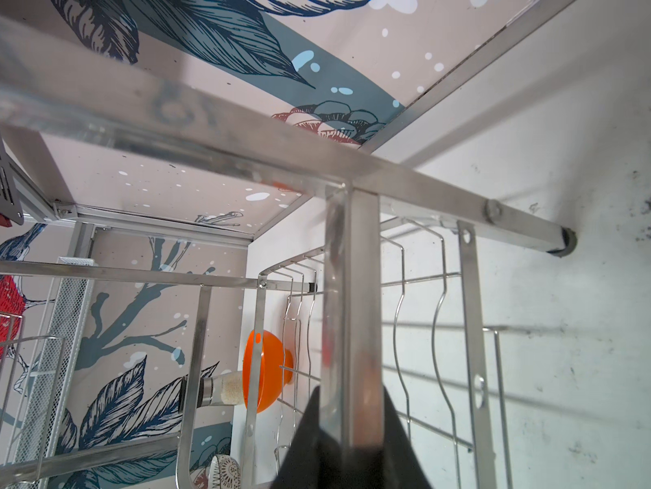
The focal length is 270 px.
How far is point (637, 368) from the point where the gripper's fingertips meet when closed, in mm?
141

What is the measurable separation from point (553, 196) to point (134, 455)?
883 mm

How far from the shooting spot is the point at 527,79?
176 mm

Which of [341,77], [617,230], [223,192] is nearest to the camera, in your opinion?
[617,230]

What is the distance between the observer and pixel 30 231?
642mm

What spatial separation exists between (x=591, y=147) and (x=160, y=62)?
1.249ft

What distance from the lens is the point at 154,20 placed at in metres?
0.26

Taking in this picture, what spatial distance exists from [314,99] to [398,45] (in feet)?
0.36

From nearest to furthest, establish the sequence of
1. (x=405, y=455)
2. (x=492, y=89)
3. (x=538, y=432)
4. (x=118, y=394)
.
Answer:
1. (x=405, y=455)
2. (x=538, y=432)
3. (x=492, y=89)
4. (x=118, y=394)

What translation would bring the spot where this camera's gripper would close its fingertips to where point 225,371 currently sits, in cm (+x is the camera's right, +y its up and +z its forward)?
(-27.3, -27.1, 67.8)

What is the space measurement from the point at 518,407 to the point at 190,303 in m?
0.77

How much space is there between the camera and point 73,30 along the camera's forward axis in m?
0.28

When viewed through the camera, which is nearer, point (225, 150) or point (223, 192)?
point (225, 150)

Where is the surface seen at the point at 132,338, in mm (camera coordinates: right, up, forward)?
(-451, -206, 694)

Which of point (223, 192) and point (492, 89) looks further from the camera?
point (223, 192)

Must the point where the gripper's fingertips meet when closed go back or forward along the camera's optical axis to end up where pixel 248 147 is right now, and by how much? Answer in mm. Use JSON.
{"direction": "back", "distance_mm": 27}

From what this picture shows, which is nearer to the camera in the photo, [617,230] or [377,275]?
[377,275]

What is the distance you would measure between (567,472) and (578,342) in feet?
0.21

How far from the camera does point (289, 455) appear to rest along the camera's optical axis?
6.6cm

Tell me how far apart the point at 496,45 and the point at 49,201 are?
0.80 m

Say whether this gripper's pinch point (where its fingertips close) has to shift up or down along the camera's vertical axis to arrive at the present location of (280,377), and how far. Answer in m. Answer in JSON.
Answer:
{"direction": "down", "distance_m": 0.135}

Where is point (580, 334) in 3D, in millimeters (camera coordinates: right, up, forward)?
(138, -46, 136)

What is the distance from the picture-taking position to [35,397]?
1.912 feet

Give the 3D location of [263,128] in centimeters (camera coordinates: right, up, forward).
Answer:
(-1.5, 2.7, 7.0)

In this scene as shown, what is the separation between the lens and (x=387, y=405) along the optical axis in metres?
0.08

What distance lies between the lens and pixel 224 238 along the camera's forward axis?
80.9 centimetres

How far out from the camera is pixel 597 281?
13.2 centimetres
